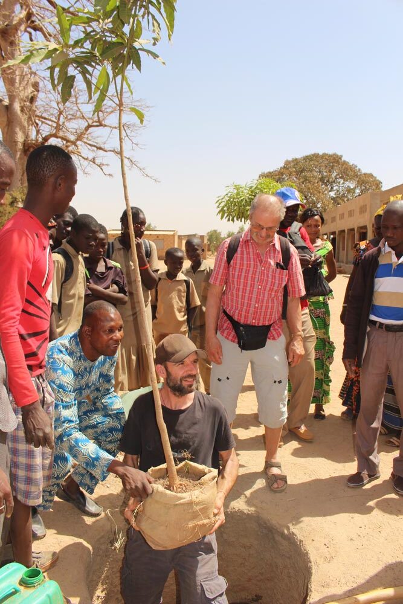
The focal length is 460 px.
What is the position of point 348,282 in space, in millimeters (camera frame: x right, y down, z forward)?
(1271, -164, 4000)

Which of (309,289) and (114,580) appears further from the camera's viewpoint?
(309,289)

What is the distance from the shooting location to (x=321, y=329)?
432 cm

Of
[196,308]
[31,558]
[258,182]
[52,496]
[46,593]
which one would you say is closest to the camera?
[46,593]

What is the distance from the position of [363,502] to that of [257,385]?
1.07 metres

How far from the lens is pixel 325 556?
8.99ft

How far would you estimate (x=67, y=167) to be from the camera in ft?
7.02

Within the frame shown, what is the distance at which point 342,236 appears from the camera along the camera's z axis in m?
29.6

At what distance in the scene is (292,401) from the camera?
4.06 metres

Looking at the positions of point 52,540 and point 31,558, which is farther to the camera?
point 52,540

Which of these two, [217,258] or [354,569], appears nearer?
[354,569]

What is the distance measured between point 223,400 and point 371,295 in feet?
4.16

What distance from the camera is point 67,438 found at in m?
2.52

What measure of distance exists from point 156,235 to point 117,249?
24002 millimetres

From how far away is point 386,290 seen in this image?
124 inches

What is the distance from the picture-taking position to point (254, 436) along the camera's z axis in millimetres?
4176

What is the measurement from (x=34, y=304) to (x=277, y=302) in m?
1.77

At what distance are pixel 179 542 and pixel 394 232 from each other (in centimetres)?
222

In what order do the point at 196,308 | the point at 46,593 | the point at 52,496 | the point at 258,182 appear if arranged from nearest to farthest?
the point at 46,593 < the point at 52,496 < the point at 196,308 < the point at 258,182

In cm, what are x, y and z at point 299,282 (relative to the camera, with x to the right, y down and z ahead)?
(70, -14, 330)

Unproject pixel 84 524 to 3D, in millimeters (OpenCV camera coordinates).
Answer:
(-735, 1403, 2924)

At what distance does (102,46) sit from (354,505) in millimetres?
3093

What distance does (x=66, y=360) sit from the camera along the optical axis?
8.86 ft
